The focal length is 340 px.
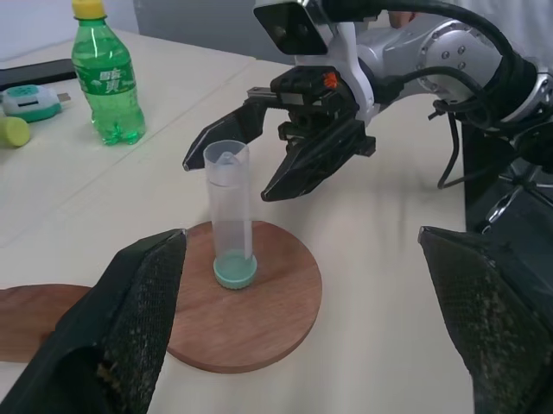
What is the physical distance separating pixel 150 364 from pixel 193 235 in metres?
0.217

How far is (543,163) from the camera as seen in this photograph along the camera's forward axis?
11.74 inches

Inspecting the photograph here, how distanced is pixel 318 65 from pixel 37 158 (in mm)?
337

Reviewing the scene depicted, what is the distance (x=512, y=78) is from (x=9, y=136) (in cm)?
50.4

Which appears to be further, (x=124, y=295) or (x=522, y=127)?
(x=522, y=127)

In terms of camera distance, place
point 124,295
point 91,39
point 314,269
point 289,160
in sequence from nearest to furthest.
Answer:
point 124,295, point 289,160, point 314,269, point 91,39

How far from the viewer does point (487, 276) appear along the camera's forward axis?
7.0 centimetres

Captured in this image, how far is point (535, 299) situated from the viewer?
0.198 feet

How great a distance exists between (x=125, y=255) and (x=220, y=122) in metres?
0.171

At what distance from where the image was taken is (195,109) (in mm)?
490

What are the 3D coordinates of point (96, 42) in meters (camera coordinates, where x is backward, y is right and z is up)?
(-0.350, -0.187, 0.173)

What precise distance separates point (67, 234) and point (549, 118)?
42.1 centimetres

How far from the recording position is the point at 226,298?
24.5 cm

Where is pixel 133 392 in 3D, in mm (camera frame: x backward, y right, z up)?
(-65, -27, -35)

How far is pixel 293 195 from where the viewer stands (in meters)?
0.196

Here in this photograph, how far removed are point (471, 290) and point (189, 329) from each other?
192 millimetres

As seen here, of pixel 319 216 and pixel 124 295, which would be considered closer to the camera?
pixel 124 295

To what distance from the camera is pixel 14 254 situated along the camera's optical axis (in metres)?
0.279

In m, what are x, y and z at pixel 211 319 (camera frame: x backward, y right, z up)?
(-0.233, -0.045, -0.076)

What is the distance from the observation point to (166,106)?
1.622ft

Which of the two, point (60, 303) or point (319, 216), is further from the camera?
point (319, 216)

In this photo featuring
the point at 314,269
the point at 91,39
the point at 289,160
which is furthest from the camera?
the point at 91,39

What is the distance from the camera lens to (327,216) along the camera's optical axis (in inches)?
12.93
